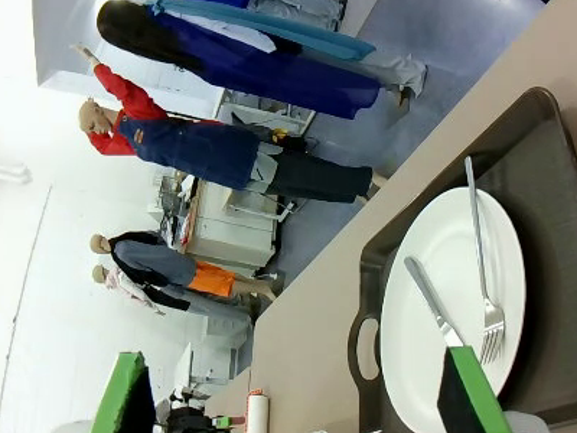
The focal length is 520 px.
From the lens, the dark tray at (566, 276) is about 379 mm away.
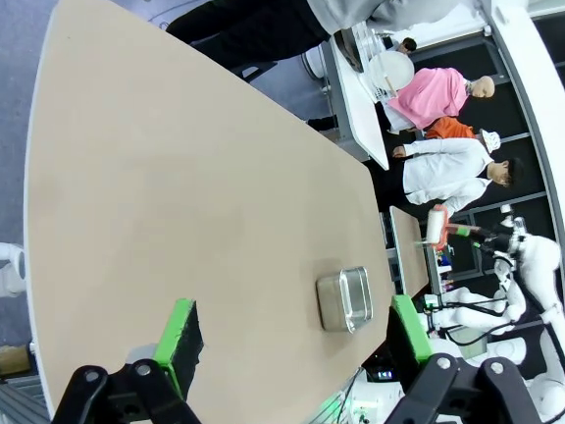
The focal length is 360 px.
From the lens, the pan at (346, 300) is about 663 mm away.
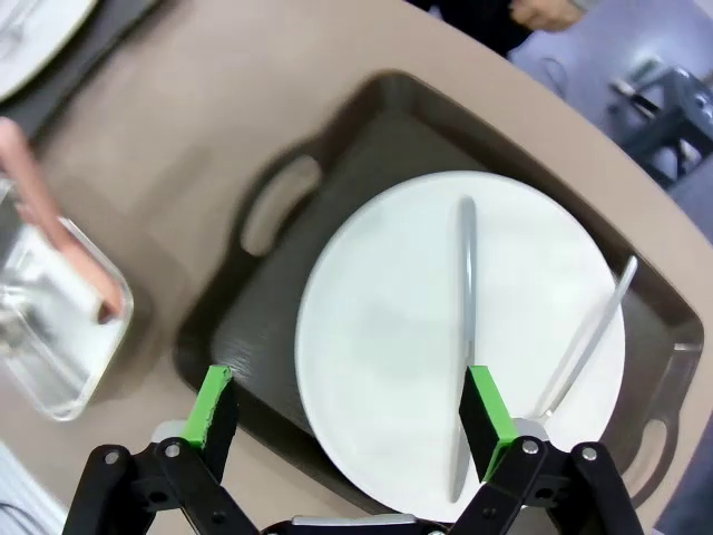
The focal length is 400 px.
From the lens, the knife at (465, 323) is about 287 mm away.
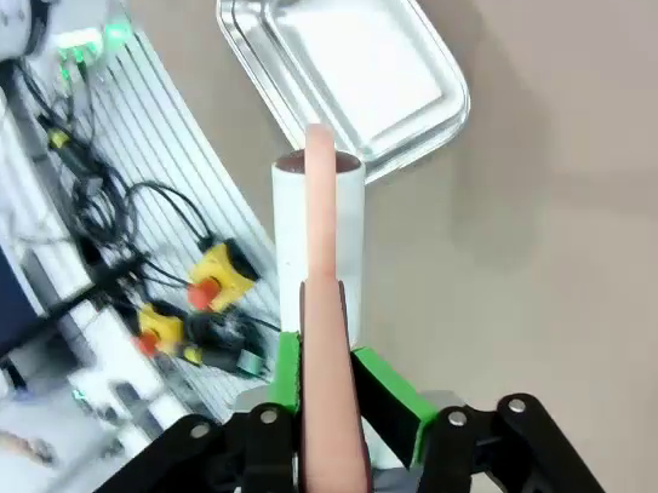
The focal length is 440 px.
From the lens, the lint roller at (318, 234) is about 169 mm away.
